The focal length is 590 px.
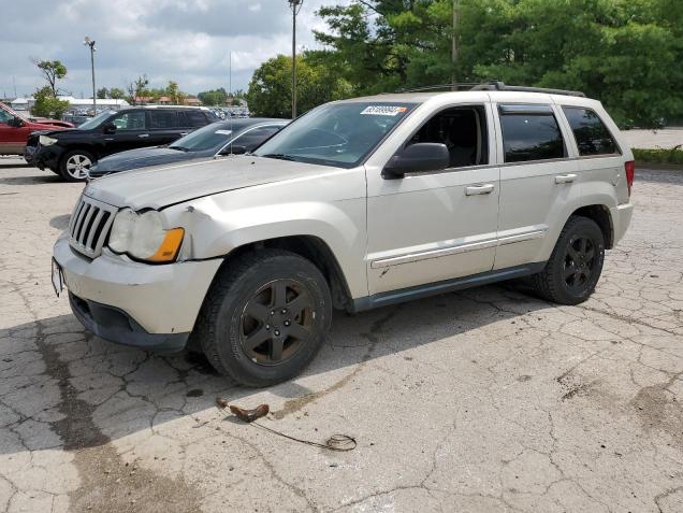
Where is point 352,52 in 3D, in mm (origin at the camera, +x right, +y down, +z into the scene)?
(510, -9220, 26866)

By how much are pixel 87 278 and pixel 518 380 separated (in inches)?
101

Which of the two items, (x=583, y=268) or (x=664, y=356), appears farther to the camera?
(x=583, y=268)

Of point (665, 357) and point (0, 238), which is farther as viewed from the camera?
point (0, 238)

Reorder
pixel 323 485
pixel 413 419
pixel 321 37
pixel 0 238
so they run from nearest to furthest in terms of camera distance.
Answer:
pixel 323 485 < pixel 413 419 < pixel 0 238 < pixel 321 37

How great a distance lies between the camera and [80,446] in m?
2.90

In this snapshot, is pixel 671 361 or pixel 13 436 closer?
pixel 13 436

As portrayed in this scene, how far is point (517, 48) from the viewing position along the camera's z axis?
762 inches

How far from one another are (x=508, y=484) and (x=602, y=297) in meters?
3.15

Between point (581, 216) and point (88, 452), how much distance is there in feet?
13.4

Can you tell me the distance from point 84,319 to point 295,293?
3.98ft

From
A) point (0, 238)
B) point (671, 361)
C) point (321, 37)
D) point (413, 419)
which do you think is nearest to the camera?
point (413, 419)

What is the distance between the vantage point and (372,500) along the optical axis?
251cm

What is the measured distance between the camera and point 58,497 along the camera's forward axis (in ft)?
8.28

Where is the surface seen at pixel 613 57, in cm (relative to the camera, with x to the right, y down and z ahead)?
(721, -526, 1573)

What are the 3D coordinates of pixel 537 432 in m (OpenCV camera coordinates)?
(1.01, 0.91, 3.06)

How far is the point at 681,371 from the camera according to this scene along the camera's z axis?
12.4ft

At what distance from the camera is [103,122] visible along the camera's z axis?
1233 cm

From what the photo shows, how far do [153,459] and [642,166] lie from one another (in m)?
17.2

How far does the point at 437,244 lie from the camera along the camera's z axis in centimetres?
400

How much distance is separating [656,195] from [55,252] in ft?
36.8

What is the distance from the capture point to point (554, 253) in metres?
4.84

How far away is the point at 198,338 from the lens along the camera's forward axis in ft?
11.1
